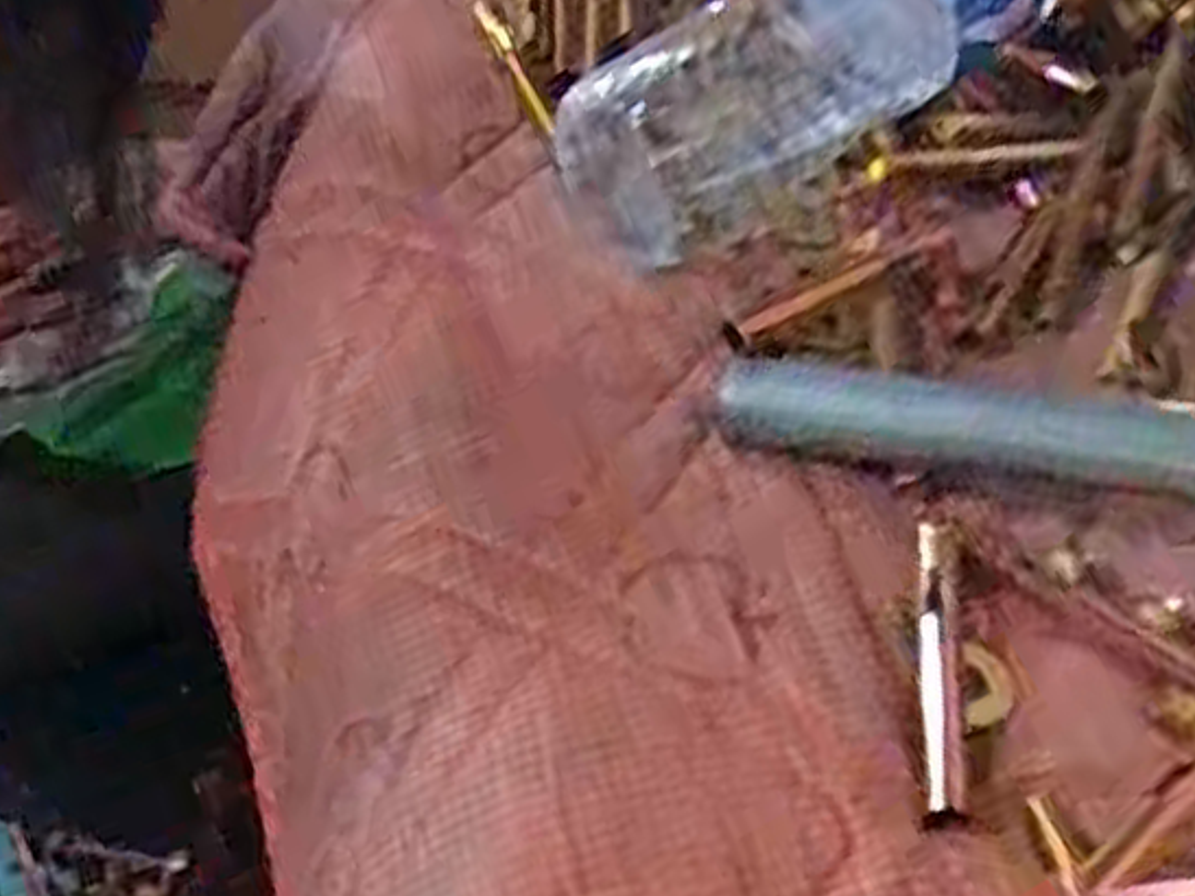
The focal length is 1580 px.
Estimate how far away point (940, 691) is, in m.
0.383
